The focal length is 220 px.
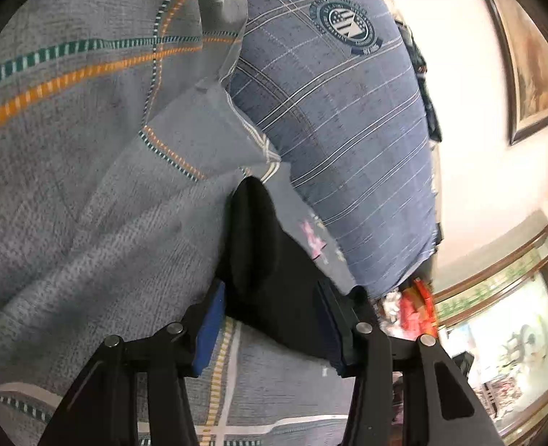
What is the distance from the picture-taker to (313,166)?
1.430 feet

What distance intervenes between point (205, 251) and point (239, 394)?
89 mm

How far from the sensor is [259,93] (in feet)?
1.058

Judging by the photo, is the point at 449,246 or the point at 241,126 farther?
the point at 449,246

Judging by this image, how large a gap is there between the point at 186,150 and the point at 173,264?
8.5 centimetres

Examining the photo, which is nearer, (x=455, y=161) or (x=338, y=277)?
(x=338, y=277)

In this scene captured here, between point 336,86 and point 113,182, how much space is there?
0.395m

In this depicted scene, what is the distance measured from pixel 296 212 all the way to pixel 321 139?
171 millimetres

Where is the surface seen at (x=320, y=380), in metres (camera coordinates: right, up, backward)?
(0.048, -0.158, -0.180)

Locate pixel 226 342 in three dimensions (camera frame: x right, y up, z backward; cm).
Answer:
(-2.7, -6.8, -11.2)

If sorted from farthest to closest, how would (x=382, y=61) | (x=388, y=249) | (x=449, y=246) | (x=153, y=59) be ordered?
(x=449, y=246)
(x=388, y=249)
(x=382, y=61)
(x=153, y=59)

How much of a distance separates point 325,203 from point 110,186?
472mm

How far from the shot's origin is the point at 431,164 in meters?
0.552

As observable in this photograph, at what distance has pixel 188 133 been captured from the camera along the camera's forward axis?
155 millimetres

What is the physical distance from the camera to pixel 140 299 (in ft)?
0.263

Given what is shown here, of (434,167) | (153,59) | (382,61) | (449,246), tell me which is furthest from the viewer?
(449,246)

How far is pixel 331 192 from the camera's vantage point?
1.597 ft

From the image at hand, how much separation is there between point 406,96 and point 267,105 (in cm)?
33.7

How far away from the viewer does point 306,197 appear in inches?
19.11

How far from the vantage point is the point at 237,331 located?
12.5 centimetres

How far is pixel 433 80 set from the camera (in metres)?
0.530

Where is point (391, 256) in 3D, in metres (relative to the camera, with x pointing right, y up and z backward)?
(0.437, -0.123, -0.737)

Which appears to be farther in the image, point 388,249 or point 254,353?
point 388,249
